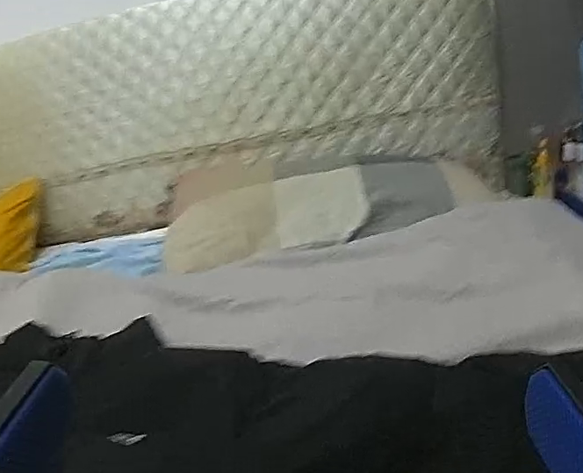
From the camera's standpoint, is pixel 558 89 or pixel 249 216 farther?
pixel 558 89

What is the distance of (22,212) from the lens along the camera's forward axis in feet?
3.79

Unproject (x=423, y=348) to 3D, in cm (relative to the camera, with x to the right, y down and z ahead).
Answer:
(15.5, 13.3, 61.5)

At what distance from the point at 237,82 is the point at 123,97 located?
0.28 meters

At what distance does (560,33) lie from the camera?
1165 mm

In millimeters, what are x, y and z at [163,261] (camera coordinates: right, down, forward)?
(-246, 50, 1019)

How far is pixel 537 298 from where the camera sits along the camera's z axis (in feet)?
2.17

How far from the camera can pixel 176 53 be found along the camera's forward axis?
1164 millimetres

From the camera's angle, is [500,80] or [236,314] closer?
[236,314]

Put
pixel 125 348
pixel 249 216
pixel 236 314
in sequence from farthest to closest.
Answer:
pixel 249 216 > pixel 236 314 > pixel 125 348

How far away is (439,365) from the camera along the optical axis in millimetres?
501

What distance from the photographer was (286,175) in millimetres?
1120

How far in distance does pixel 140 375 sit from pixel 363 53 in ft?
2.86

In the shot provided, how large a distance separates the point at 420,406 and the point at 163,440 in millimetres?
248

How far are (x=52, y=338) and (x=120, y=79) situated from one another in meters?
0.72

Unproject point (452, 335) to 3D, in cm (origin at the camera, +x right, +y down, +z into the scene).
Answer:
(19.4, 12.1, 62.5)

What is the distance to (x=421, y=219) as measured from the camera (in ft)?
2.97

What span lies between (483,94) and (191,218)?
0.74 meters

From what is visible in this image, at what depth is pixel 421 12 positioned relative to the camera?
1.13 metres

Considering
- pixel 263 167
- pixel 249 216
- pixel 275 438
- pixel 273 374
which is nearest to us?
pixel 275 438

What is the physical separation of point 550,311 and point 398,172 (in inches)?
19.10

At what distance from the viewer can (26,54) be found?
3.776 ft

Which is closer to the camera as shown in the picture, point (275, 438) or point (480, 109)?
point (275, 438)
